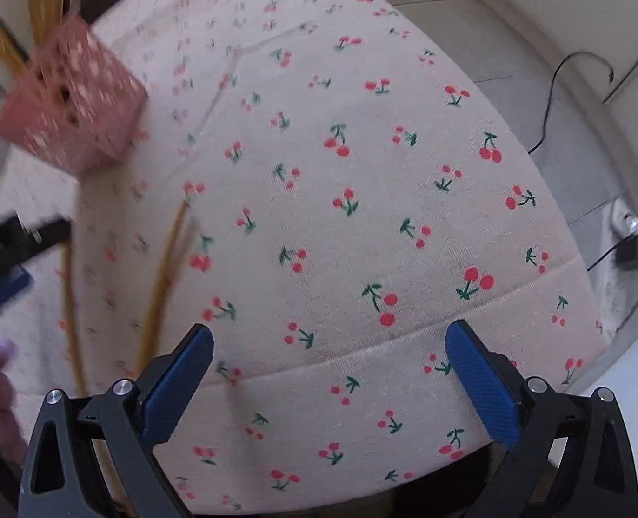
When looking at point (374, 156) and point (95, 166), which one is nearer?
point (374, 156)

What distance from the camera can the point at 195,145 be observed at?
145 mm

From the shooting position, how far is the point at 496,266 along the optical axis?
0.108 metres

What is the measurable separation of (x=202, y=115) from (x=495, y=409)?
0.200 meters

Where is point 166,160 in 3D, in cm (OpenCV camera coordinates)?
(-9.2, -5.8, 14.8)

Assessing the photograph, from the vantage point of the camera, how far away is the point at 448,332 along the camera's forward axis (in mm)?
105

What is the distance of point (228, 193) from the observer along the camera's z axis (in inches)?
5.33

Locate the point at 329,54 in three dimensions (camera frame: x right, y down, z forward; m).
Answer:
(0.005, -0.122, 0.140)

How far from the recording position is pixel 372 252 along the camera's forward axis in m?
0.119

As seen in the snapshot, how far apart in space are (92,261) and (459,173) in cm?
22.4

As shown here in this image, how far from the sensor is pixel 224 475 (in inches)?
4.48

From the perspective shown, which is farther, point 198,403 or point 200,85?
point 200,85

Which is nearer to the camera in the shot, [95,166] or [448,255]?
[448,255]

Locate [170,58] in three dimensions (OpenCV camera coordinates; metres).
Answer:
(-0.124, -0.162, 0.169)

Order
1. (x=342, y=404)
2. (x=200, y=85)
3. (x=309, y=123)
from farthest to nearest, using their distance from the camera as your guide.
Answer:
1. (x=200, y=85)
2. (x=309, y=123)
3. (x=342, y=404)

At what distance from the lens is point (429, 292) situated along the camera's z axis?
0.112 meters

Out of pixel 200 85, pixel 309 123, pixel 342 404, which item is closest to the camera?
pixel 342 404

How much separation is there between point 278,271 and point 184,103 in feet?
0.430

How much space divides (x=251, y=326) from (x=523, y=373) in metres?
0.126

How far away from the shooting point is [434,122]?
0.400 ft

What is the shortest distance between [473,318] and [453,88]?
11.9 centimetres

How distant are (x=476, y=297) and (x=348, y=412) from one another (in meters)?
0.073

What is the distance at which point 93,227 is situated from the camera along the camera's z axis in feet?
0.503
